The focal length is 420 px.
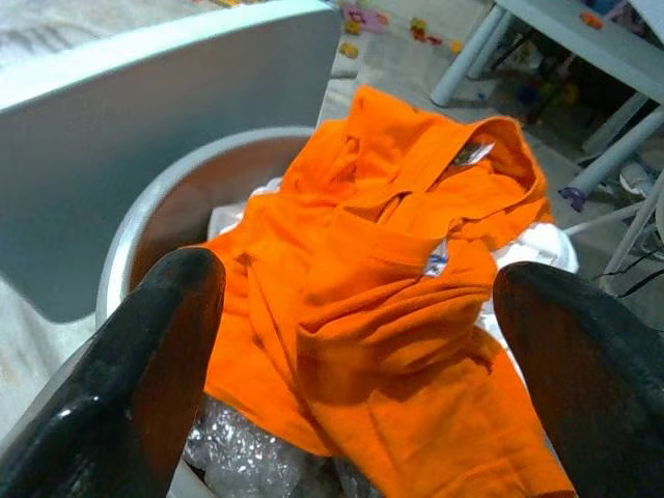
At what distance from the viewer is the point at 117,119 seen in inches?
11.08

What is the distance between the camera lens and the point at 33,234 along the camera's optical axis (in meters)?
0.271

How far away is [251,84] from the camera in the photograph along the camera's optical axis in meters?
0.383

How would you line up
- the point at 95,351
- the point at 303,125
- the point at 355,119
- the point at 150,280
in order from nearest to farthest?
the point at 95,351
the point at 150,280
the point at 355,119
the point at 303,125

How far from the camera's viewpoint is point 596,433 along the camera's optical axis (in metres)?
0.068

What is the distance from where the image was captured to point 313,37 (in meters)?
0.420

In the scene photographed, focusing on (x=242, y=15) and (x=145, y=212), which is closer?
(x=145, y=212)

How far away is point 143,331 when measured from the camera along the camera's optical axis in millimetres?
65

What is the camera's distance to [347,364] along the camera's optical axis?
22.3 cm

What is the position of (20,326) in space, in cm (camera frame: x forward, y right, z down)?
(72.4, -55.0, 13.3)

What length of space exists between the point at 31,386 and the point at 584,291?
847mm

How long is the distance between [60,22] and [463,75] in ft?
4.118

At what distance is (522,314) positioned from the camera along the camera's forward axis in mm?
93

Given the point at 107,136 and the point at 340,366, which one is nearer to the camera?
the point at 340,366

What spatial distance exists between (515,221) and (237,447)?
0.246m

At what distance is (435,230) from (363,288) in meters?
0.064

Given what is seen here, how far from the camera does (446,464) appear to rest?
0.734ft

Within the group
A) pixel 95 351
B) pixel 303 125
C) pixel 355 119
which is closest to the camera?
pixel 95 351

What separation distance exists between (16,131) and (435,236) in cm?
24.6

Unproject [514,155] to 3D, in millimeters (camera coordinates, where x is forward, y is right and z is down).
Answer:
(348, 149, -79)

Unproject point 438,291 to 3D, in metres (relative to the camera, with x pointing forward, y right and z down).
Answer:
(0.239, 0.059, 0.024)

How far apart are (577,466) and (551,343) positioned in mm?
21

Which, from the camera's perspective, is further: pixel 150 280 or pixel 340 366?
pixel 340 366
